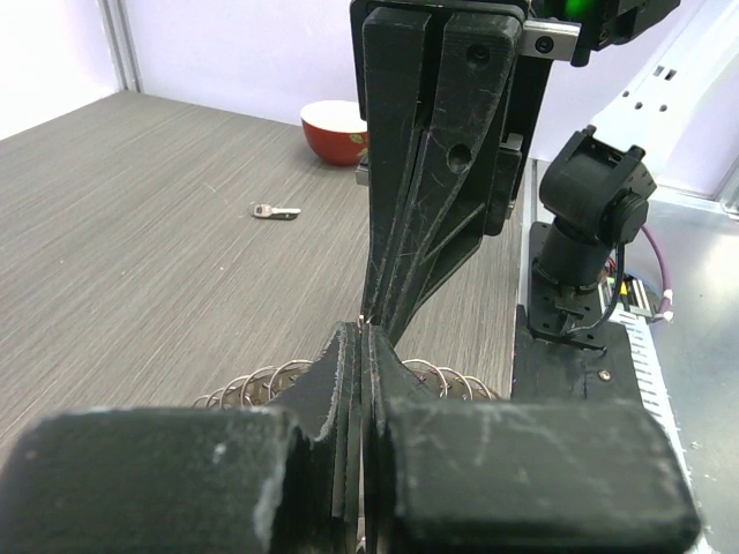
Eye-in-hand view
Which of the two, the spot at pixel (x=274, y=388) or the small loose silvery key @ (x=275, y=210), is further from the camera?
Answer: The small loose silvery key @ (x=275, y=210).
